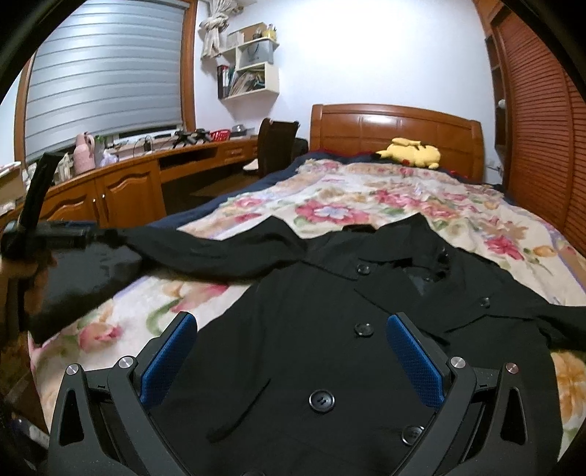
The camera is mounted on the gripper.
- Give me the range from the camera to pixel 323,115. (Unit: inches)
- 62.7 in
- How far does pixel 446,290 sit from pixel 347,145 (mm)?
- 1586 mm
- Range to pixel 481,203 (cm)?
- 69.0 cm
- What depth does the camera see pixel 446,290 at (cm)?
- 25.0 cm
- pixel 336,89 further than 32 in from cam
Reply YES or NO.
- YES
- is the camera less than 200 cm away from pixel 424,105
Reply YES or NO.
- YES
